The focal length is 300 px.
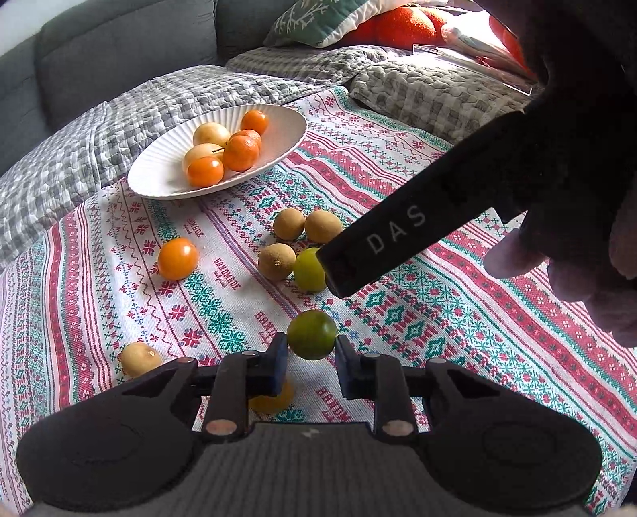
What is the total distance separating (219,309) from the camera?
20.0cm

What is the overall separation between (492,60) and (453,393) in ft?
1.990

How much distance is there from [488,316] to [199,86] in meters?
0.548

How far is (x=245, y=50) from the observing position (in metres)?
0.728

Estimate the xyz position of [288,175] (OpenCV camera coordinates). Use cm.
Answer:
(-2.9, -8.3, 28.9)

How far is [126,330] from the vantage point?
0.602 feet

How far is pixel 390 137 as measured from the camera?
0.328 metres

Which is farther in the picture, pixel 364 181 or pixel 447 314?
pixel 364 181

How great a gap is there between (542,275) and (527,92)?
0.339 metres

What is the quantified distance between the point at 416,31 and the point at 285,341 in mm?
670

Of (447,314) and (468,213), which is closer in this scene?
(468,213)

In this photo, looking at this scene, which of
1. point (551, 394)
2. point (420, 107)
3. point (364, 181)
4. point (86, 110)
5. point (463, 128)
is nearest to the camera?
point (551, 394)

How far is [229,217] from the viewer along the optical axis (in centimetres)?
26.0

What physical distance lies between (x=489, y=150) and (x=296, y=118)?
297 millimetres

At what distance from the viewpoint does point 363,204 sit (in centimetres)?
26.0

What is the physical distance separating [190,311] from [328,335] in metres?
0.117

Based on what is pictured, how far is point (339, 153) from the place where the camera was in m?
0.307

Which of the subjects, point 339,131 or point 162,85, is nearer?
point 339,131

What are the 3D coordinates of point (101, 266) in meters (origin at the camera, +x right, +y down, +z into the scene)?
(-0.207, 0.005, 0.233)

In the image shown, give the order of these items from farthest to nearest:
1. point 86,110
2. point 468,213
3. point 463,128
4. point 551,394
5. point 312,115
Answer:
point 86,110 → point 312,115 → point 463,128 → point 551,394 → point 468,213

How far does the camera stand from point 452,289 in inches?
7.46

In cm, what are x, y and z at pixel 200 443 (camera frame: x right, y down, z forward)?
(-2.6, 4.0, 5.3)

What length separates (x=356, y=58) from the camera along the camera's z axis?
43.1 centimetres
